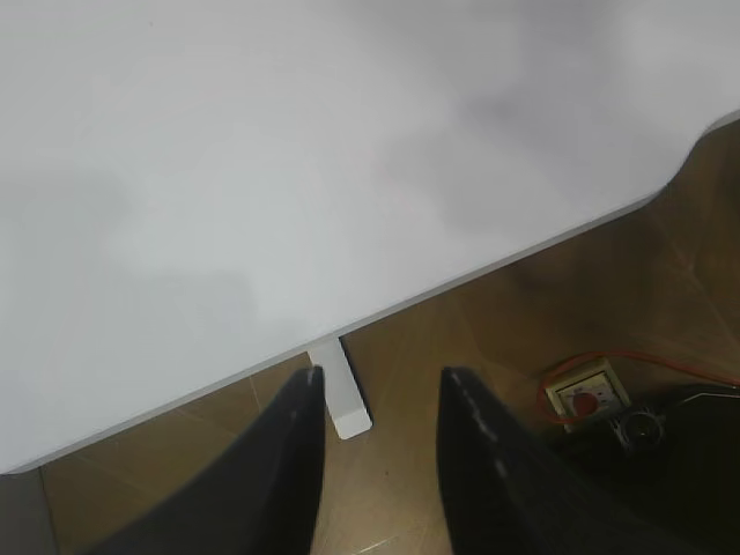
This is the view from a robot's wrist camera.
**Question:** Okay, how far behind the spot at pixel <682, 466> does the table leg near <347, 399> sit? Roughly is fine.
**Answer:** Approximately 9 inches

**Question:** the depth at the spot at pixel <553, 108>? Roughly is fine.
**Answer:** Approximately 13 inches

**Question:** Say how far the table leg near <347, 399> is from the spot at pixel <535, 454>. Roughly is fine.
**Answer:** Approximately 36 inches

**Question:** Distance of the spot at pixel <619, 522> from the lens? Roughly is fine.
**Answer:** Approximately 3 inches

